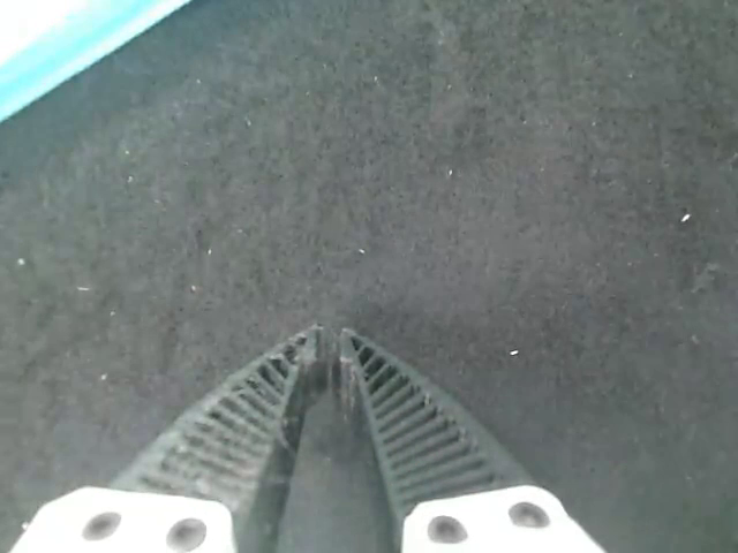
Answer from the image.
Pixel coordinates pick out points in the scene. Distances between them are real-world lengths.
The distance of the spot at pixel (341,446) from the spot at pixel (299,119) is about 9 centimeters.
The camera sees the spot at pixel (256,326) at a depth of 15 centimeters.
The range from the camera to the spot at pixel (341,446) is 14 centimeters.
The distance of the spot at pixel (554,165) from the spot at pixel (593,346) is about 5 centimeters.
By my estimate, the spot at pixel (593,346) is 15 centimeters from the camera.
